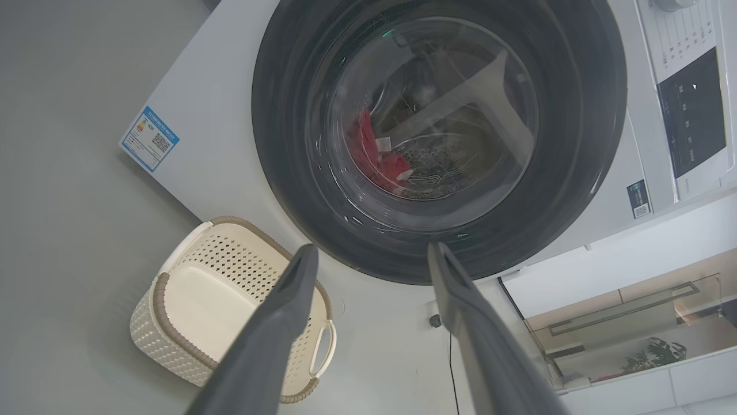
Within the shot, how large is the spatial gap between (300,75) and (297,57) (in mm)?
20

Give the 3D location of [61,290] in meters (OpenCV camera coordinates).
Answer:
(-0.396, 0.085, 0.344)

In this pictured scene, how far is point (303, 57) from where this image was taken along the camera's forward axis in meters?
0.333

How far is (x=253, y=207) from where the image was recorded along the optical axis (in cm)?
44.3

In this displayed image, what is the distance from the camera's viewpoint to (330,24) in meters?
0.316

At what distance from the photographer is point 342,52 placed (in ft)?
1.140

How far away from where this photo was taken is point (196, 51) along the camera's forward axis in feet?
1.098

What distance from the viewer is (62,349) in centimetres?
32.1

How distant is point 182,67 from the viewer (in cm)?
34.6

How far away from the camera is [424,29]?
0.338 metres

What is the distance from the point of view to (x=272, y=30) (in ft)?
0.970

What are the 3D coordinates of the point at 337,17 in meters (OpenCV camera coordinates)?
(-0.033, -0.237, 0.312)

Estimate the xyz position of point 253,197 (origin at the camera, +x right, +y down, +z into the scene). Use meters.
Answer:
(-0.176, -0.042, 0.433)
